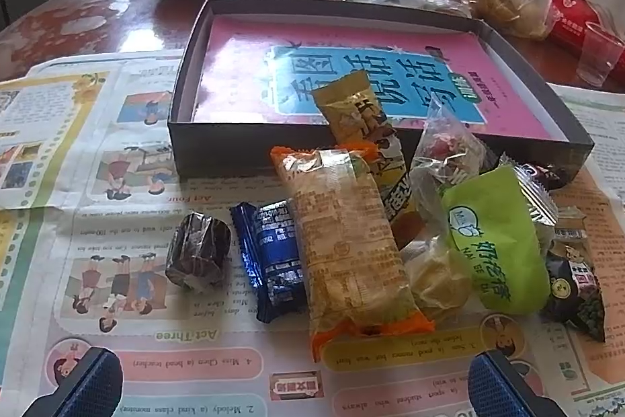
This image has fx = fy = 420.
Measured from the camera, what are the coordinates of the dark round cake along x forward, y left, z up? Please use mm.

(185, 46, -8)

Estimate the offset from the camera to the blue wafer bar in mm, expressed along x forward, y left, z up.

(190, 11, -13)

Compute the position of the orange cracker pack relative to the camera in mm. Axis convention: x forward, y left, z up.

(164, -20, -4)

Tell me the x, y and z of the green pouch as seen from the camera, in mm, with x forward, y left, z up.

(163, -86, -2)

